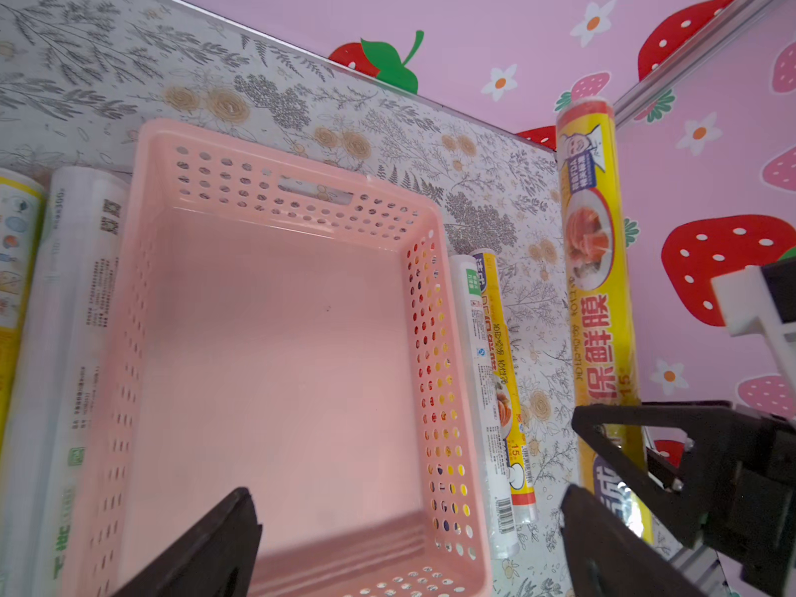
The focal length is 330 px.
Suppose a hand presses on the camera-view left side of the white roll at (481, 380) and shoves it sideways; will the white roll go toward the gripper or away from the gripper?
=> away from the gripper
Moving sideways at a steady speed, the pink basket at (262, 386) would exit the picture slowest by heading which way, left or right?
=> right
